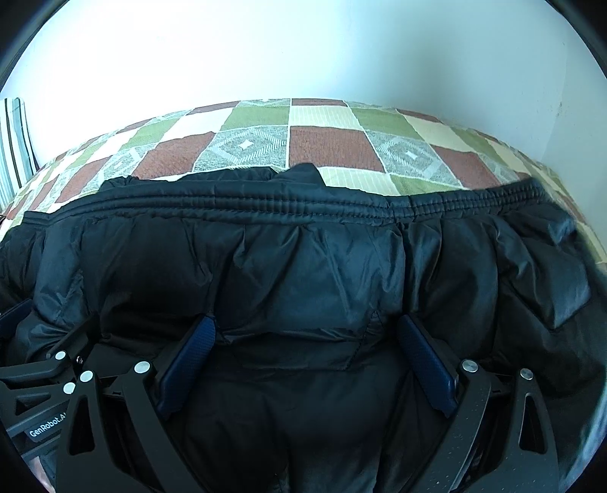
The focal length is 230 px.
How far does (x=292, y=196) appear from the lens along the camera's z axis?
105mm

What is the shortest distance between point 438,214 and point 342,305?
0.261ft

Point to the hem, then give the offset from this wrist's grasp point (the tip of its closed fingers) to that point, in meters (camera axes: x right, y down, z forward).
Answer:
(265, 204), offset (-0.020, -0.059, -0.024)

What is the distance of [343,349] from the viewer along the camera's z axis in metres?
0.099

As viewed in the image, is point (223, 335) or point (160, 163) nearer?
point (223, 335)

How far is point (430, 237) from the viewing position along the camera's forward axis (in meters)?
0.104

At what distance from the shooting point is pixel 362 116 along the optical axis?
302mm

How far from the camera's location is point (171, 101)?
0.359 meters

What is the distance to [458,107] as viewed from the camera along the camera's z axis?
356 mm

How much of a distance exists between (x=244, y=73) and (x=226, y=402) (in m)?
0.497

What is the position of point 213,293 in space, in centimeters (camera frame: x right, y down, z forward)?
(-4.1, 1.7, 9.5)

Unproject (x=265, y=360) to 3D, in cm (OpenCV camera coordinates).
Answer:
(-1.9, 4.8, 9.6)

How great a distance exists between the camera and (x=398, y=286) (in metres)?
0.099

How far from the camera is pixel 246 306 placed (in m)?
0.095

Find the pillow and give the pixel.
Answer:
(13, 144)

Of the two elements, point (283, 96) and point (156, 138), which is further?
point (283, 96)

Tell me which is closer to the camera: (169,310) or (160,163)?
(169,310)

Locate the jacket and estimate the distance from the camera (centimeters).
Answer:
[323,265], 9.5 centimeters

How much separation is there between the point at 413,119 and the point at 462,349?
384 millimetres

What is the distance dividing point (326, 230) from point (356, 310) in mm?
37
